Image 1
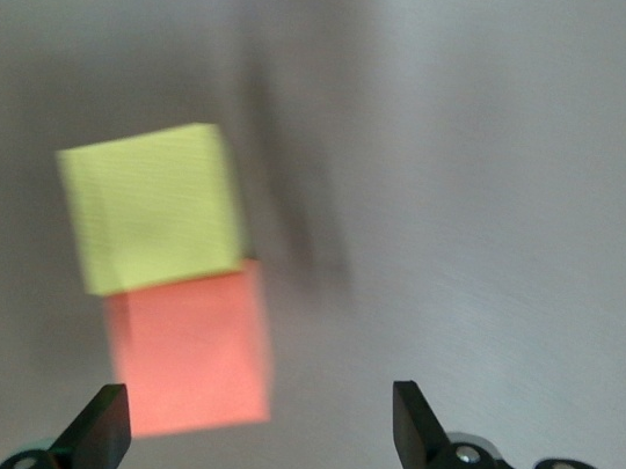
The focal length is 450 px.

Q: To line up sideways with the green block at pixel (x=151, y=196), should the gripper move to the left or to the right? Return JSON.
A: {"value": "left"}
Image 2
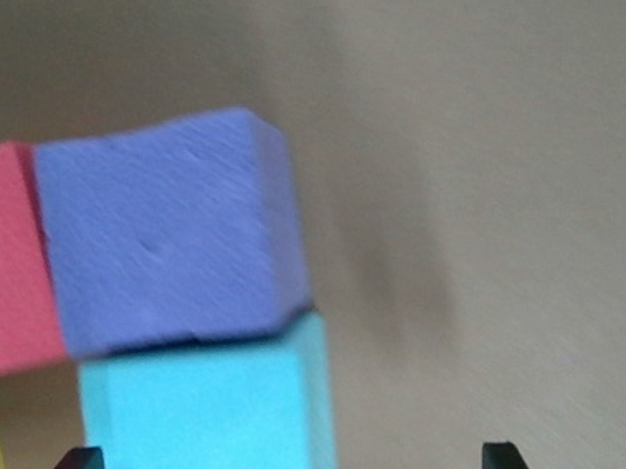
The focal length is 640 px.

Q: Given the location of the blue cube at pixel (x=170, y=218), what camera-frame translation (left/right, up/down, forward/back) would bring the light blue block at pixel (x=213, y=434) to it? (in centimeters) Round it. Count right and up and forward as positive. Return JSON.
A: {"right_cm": -1, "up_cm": 6, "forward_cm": 0}
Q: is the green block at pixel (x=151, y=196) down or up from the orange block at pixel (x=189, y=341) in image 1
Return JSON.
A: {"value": "up"}
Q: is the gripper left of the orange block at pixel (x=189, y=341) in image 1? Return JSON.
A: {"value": false}
